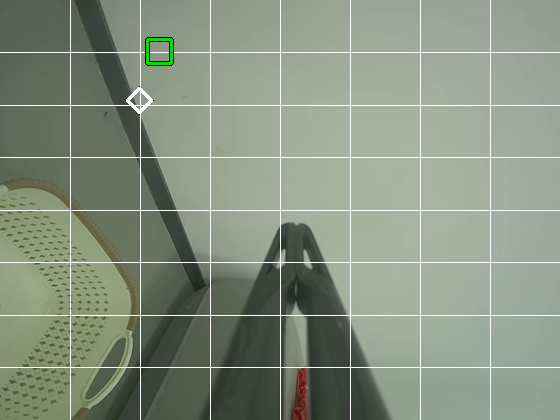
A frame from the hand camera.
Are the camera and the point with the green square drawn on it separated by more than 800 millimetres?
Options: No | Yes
No
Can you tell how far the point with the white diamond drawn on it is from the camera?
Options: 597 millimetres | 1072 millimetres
597 millimetres
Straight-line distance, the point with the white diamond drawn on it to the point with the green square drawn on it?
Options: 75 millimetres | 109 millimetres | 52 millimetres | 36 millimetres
109 millimetres
